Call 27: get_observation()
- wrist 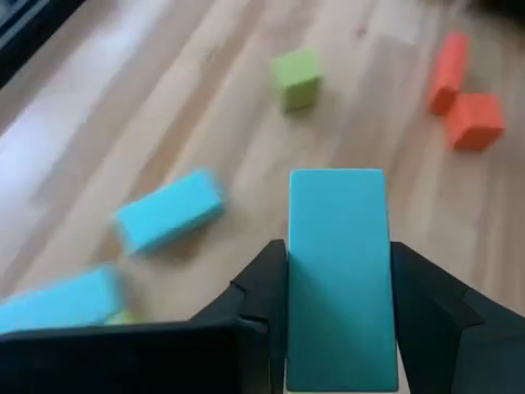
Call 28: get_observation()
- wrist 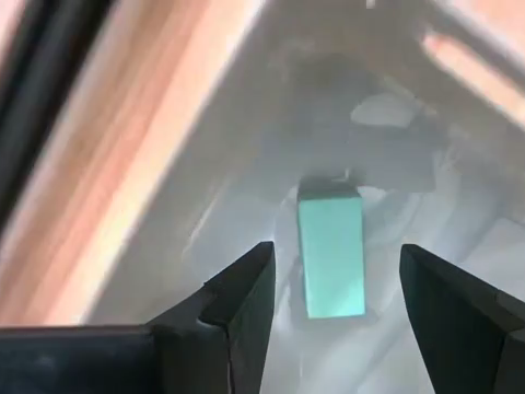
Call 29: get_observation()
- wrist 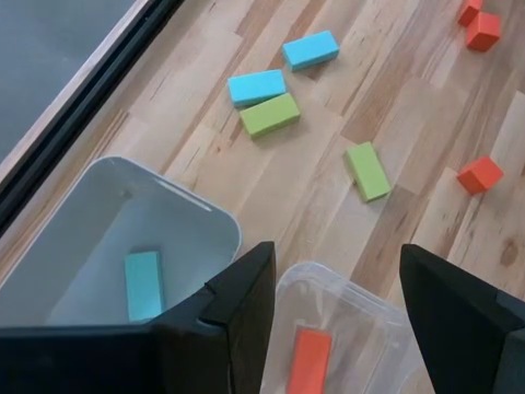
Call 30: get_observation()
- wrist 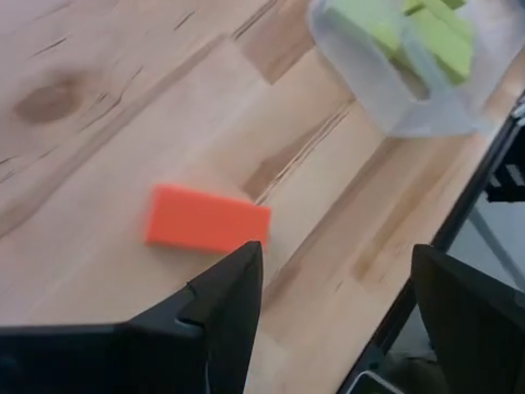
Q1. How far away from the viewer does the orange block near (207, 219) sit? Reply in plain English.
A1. Estimated at 7.3 in.

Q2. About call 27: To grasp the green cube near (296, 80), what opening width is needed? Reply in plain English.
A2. 1.3 in

